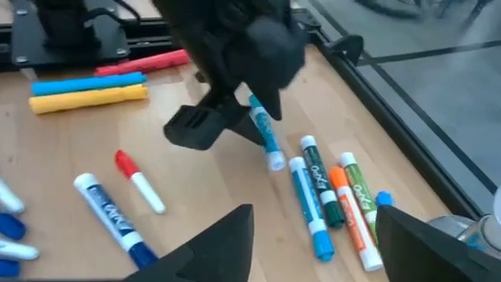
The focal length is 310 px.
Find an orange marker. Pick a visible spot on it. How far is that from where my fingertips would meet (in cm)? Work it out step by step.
Where the fingertips would meet: at (314, 224), depth ≈ 10.9 cm
Orange marker: at (365, 247), depth ≈ 30.8 cm
Forward = object depth − fingertip depth = 30.8 − 10.9 = 19.9 cm
Right of the fingertips ≈ 7.0 cm
Down from the fingertips ≈ 5.7 cm
Straight-line distance = √(forward² + right² + down²) = √(19.9² + 7.0² + 5.7²) = 21.9 cm
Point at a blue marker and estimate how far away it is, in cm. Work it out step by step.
Location: (306, 193)
Edge pixels: (295, 157), (327, 261)
Apparent size = √((327 − 295)² + (261 − 157)²) = 109 px
Physical size ≈ 12.0 cm
Distance = focal length × physical size ÷ apparent size = 310 × 12.0 ÷ 109 = 34.1 cm
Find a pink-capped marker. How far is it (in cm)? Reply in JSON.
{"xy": [126, 163], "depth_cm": 31.6}
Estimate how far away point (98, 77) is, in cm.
38.2
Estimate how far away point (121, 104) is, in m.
0.376
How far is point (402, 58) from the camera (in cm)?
230.2
